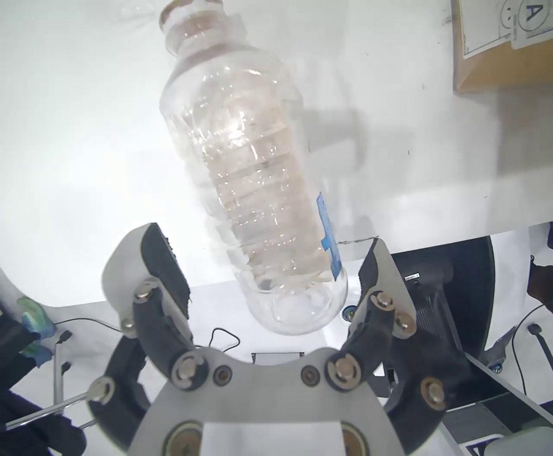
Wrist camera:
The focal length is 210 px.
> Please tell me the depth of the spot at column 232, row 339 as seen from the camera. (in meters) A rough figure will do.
1.07 meters
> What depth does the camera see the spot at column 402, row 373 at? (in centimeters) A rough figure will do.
7 centimeters
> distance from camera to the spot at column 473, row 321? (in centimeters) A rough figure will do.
55 centimeters
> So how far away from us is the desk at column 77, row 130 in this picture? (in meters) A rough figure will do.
0.14 meters
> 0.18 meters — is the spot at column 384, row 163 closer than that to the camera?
yes
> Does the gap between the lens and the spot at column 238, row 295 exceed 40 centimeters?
yes
